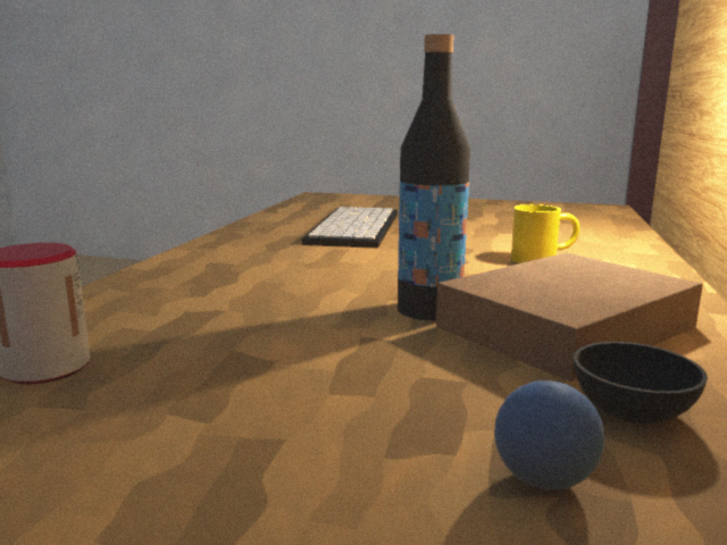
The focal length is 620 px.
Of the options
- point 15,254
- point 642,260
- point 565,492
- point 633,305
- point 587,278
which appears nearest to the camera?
point 565,492

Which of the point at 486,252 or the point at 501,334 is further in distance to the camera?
the point at 486,252

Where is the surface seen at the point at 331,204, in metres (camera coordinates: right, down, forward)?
(-0.075, -0.157, 1.430)

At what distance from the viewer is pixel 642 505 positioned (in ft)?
1.226

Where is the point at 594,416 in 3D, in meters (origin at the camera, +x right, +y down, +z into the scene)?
(0.139, 0.087, 0.371)

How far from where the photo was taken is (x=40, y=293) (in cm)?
50.9

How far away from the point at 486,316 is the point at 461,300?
0.035 m

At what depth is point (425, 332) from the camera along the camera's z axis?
651mm

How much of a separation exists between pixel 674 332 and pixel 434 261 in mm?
258

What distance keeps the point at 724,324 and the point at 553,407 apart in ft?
1.388

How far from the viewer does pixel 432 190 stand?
0.645 meters

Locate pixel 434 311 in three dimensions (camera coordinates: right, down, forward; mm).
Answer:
(79, 43, 682)

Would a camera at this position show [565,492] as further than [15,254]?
No

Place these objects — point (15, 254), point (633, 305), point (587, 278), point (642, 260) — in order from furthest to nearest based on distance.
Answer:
1. point (642, 260)
2. point (587, 278)
3. point (633, 305)
4. point (15, 254)

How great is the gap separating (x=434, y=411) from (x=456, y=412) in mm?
17

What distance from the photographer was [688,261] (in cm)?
111.7

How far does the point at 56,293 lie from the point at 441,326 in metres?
0.372

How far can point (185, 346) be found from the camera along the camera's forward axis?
610 mm

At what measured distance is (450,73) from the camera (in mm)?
641

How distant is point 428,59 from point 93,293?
19.54 inches

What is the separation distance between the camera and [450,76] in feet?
2.106

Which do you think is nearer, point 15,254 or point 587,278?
point 15,254

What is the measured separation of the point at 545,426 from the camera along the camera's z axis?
1.181 ft
